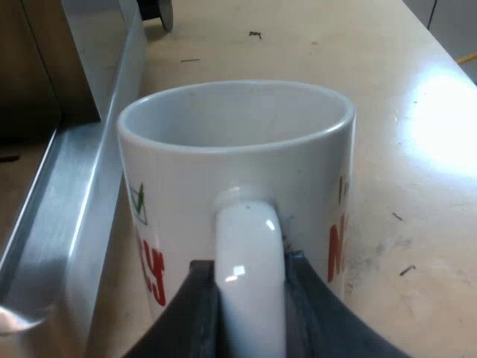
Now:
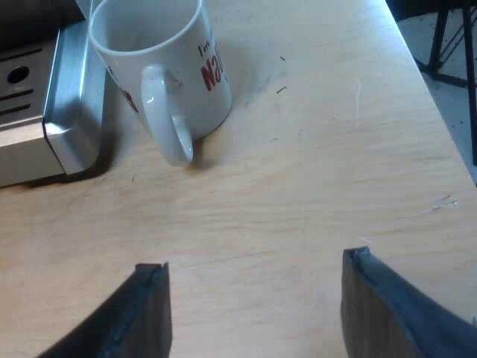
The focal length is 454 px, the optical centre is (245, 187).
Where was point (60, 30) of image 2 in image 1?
[57, 132]
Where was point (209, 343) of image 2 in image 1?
out of view
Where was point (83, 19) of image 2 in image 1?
[95, 120]
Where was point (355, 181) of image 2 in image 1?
out of view
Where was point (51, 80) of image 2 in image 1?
[23, 217]
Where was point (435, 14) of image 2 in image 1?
hidden
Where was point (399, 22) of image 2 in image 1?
hidden
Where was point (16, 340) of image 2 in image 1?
out of view
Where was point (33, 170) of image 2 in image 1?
out of view
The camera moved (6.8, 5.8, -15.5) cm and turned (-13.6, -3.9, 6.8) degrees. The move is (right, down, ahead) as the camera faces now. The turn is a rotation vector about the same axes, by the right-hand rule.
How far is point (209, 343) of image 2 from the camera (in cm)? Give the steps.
In image 1: out of view, so can't triangulate
Depth ~ 27.9 cm
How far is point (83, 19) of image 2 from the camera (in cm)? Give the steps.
In image 1: (95, 120)
Lens distortion: small
Corrected for the turn = (95, 120) rotated by (13.6, 3.9, -6.8) degrees = (107, 24)
Shift in x = 107 - 83 = 24 px
Pixels from centre = 107 - 245 = -138 px
Depth = (focal length * move right - pixels from centre * move ahead) / shift = (454 * 6.8 - (-138) * (-15.5)) / 24 = (3087.2 - 2139) / 24 = 948.2 / 24 = 39.5 cm
